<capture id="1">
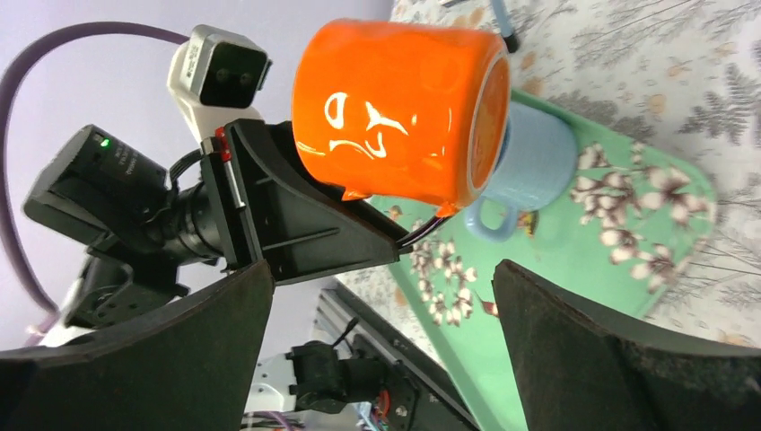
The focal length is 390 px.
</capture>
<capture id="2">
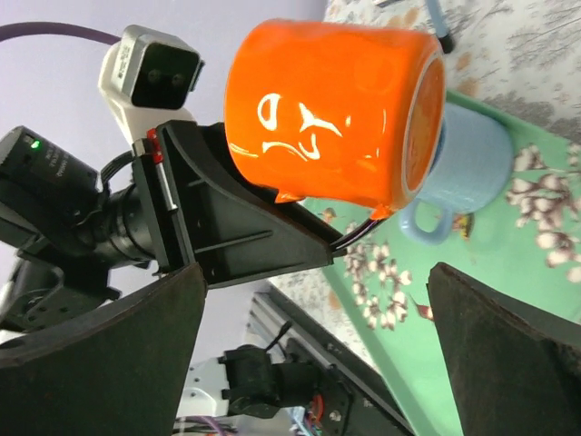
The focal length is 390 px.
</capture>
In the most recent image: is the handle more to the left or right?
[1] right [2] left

1

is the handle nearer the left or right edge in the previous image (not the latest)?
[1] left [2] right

2

